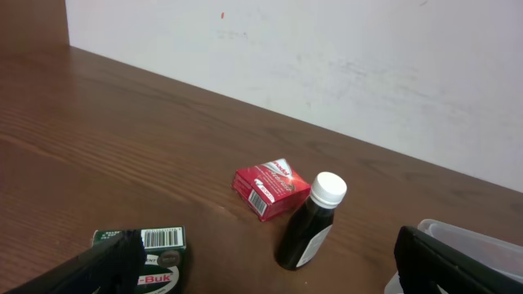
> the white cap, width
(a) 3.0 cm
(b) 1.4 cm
a
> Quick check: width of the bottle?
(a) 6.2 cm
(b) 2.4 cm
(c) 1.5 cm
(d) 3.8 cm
d
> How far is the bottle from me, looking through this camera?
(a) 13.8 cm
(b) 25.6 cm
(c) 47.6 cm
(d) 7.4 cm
b
